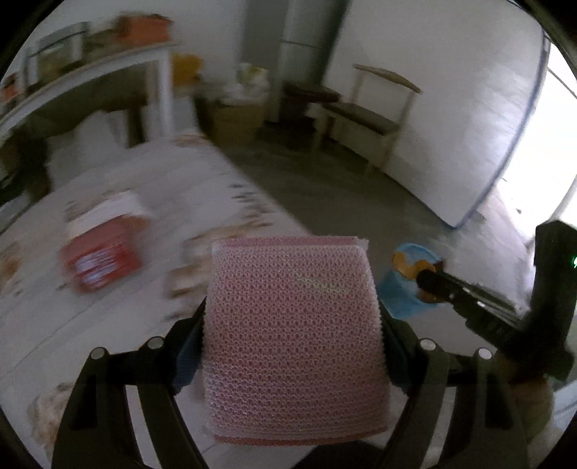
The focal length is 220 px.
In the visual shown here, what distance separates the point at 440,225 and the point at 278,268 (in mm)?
1469

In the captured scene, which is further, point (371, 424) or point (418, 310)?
point (418, 310)

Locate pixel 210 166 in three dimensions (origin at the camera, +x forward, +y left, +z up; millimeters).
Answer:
(358, 138, 135)

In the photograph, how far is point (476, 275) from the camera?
0.964 meters

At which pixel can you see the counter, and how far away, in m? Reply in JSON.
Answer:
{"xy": [126, 289], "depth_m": 0.195}

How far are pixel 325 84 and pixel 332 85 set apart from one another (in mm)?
88

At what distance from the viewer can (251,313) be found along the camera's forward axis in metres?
0.088

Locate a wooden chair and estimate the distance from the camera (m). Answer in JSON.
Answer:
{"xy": [371, 112], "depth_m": 1.103}

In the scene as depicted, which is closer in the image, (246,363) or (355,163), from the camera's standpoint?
(246,363)

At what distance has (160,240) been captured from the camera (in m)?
0.244

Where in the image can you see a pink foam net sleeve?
(294, 336)

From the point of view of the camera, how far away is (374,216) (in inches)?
43.12

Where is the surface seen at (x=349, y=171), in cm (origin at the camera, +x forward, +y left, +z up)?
(135.1, -39.8, 46.4)

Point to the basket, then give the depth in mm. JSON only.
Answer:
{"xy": [400, 299], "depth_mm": 629}

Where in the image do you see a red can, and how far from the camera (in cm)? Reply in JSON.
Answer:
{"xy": [99, 258], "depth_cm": 15.3}

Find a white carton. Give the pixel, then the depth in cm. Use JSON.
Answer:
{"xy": [108, 209], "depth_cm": 22.3}

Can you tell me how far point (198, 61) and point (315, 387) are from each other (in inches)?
72.99

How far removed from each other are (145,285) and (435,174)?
1494 millimetres

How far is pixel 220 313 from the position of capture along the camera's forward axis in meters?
0.087

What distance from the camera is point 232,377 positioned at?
7.3cm

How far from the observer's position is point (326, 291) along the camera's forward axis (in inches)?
3.69

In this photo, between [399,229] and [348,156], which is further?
[348,156]

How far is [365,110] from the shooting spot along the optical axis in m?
1.094
